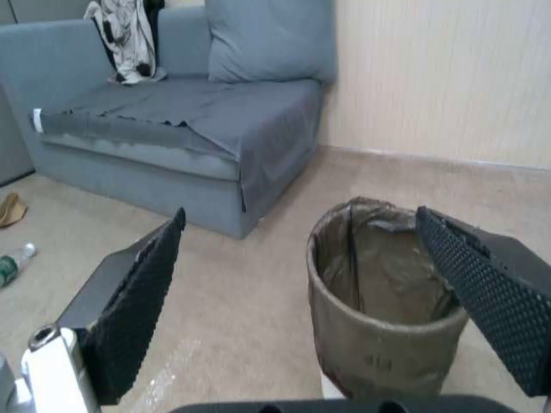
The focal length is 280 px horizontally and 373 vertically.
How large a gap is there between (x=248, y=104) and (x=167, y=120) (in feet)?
0.995

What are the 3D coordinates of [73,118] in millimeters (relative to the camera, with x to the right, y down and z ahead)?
(-820, -284, 1142)

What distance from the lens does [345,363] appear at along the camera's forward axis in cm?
43.2

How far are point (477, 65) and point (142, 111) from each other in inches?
53.37

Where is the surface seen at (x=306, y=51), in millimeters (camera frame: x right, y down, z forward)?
(145, -549, 1290)

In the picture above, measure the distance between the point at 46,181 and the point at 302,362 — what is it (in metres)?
1.486

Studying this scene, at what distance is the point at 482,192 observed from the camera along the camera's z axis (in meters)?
1.115

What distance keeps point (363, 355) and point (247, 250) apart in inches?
23.36

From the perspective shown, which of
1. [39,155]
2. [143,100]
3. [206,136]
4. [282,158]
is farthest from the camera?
[39,155]

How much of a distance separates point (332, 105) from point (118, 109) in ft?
3.263

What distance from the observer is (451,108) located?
1.256m

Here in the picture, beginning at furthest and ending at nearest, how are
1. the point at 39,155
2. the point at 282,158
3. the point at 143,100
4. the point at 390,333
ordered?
the point at 39,155 > the point at 143,100 > the point at 282,158 > the point at 390,333

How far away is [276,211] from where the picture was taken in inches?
44.09

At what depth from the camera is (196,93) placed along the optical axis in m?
1.257

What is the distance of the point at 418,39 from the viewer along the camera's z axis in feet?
3.978

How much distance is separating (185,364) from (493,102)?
1394 mm

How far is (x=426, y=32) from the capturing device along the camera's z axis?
119.2 cm

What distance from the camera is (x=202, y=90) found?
1.296m

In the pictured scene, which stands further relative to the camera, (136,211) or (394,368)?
(136,211)

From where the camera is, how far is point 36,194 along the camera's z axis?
1311 millimetres

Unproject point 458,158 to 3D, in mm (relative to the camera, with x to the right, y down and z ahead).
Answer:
(865, -186, 1322)

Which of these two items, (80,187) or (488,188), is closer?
(488,188)
